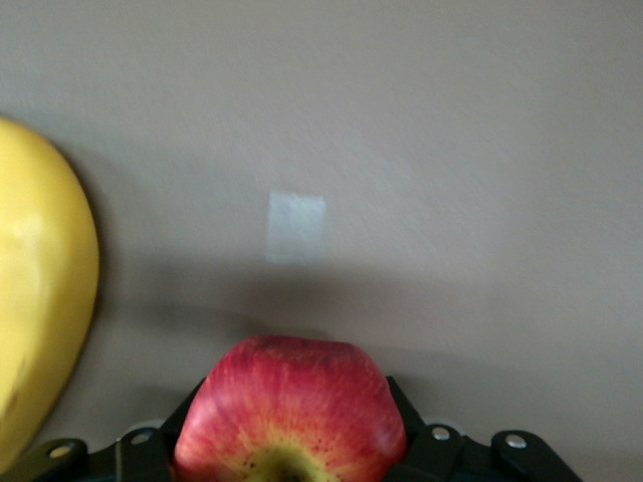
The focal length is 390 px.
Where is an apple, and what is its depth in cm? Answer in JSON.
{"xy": [291, 409], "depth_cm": 10.3}
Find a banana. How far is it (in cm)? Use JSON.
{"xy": [47, 230], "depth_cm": 14.5}
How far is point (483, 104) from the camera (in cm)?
17.3
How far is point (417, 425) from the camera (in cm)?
11.6
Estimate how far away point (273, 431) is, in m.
0.102
